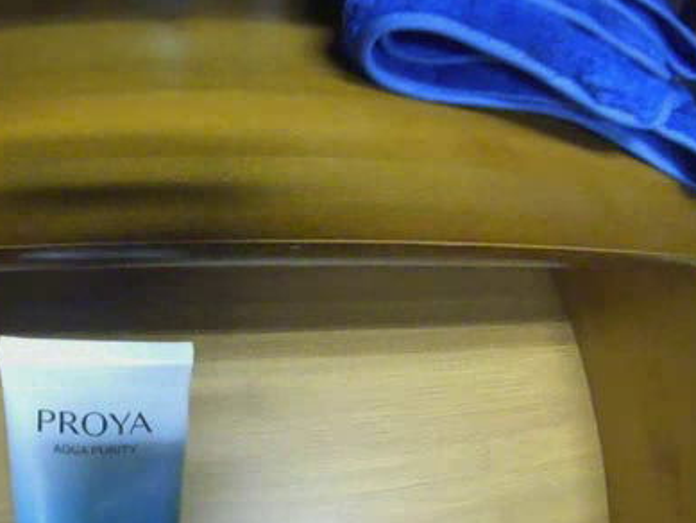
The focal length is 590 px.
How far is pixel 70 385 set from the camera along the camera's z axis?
100mm

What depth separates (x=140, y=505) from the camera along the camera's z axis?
0.338ft

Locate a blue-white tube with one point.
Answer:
(95, 511)

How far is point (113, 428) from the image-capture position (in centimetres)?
10.2

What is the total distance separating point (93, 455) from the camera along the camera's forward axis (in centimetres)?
10.0

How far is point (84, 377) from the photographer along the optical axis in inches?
3.99
